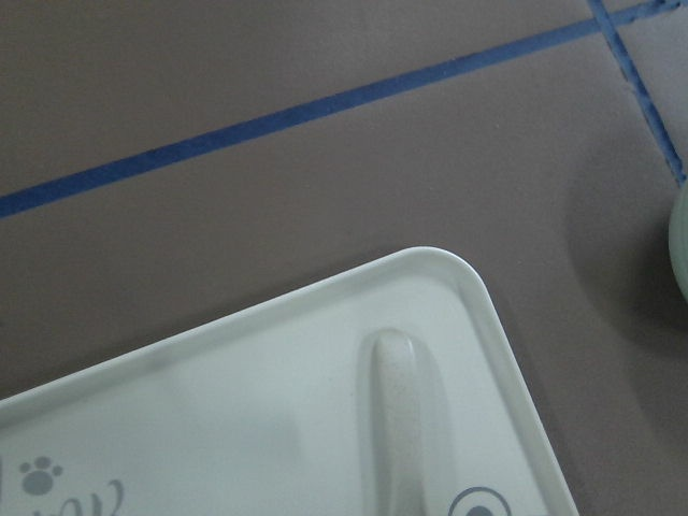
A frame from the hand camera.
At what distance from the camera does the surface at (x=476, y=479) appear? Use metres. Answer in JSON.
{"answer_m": 0.240}
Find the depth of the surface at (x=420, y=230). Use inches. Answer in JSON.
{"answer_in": 10.2}
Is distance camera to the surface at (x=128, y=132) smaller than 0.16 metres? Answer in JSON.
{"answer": false}
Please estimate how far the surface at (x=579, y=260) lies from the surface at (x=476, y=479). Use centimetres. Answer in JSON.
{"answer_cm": 12.7}
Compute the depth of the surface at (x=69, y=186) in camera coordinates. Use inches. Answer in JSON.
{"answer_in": 9.2}
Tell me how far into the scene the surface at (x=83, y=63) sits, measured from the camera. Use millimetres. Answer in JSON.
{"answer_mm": 243}
